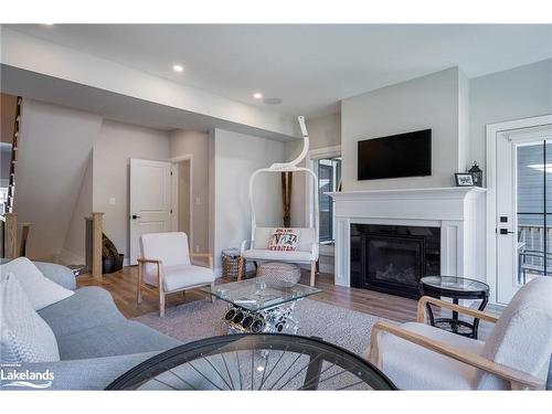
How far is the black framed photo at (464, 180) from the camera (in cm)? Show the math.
Endpoints: (454, 179), (473, 179)
Physical size ≈ 20.7 cm
Size in the image = 473 − 454 = 19 px
Focal length ≈ 290 px
Depth = focal length × physical size ÷ size in the image = 290 × 20.7 ÷ 19 = 315.9 cm
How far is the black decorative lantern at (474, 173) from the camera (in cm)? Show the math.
Endpoints: (472, 164), (482, 186)
Physical size ≈ 27.8 cm
Size in the image = √((482 − 472)² + (186 − 164)²) = 24 px
Depth = focal length × physical size ÷ size in the image = 290 × 27.8 ÷ 24 = 335.9 cm
